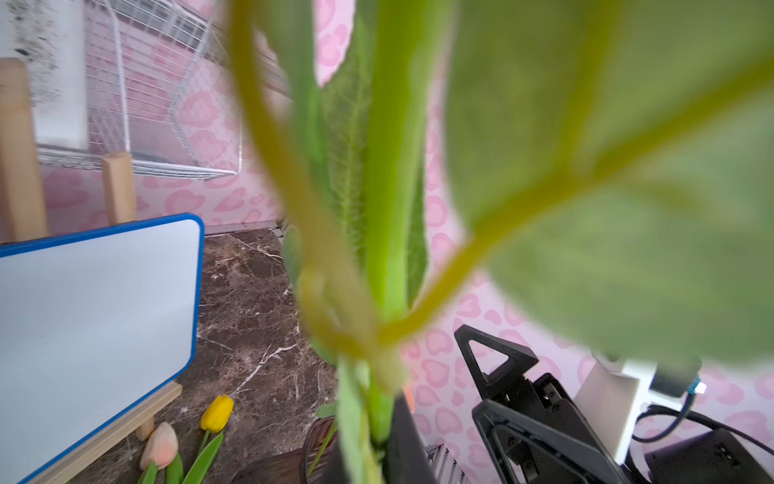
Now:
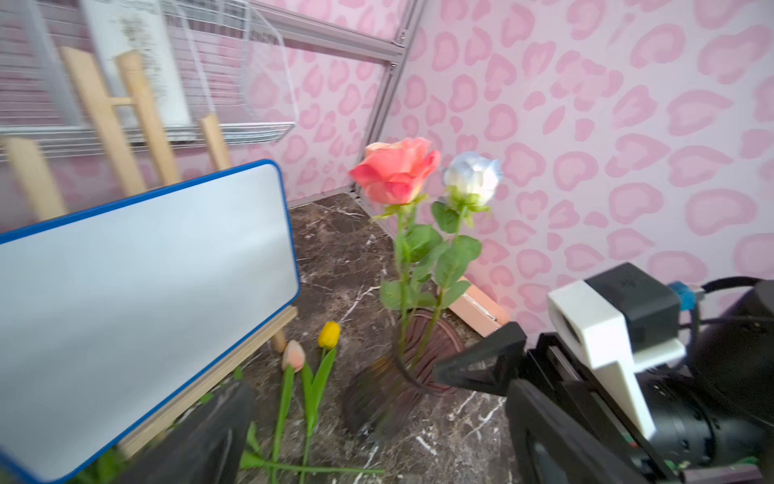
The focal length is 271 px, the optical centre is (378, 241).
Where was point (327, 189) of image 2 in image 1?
[249, 220]
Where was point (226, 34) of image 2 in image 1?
[171, 42]
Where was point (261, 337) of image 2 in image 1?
[120, 432]
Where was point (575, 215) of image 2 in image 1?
[480, 308]
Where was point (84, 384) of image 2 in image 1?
out of view
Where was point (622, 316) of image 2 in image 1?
out of view
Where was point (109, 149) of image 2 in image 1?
out of view
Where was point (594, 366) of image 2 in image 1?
out of view
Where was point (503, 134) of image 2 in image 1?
[434, 221]
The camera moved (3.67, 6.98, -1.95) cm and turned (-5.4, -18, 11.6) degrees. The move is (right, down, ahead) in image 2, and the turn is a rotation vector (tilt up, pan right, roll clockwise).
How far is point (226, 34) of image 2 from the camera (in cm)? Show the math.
Match in image 1: (171, 42)
Lens distortion: small, but non-square pixels can throw off triangulation
Depth by eye ~ 40.4 cm
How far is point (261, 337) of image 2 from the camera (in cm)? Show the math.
Match in image 1: (120, 432)
Lens distortion: small, but non-square pixels can throw off triangulation
Depth by eye ~ 37.9 cm
